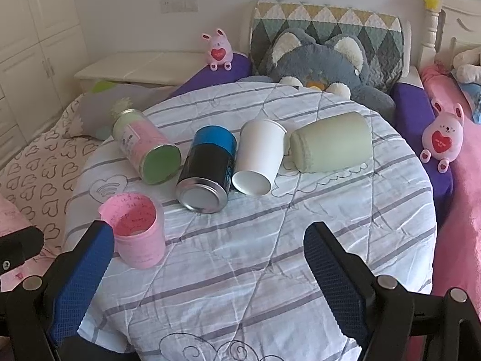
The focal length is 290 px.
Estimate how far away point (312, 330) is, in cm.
21.5
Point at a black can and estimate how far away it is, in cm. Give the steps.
Pixel: (206, 167)
Opposite edges: (183, 163), (232, 174)
Size in the image = sqrt((232 - 183)^2 + (174 - 163)^2) = 50 px
Actual size ≈ 6.3 cm
Depth = focal length * actual size / size in the image = 290 * 6.3 / 50 = 36.5 cm
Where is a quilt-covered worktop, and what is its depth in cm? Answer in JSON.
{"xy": [258, 277], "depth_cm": 27.6}
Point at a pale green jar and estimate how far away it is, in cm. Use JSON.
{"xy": [333, 141], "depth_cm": 35.7}
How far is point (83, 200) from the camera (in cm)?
39.9
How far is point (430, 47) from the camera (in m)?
0.905
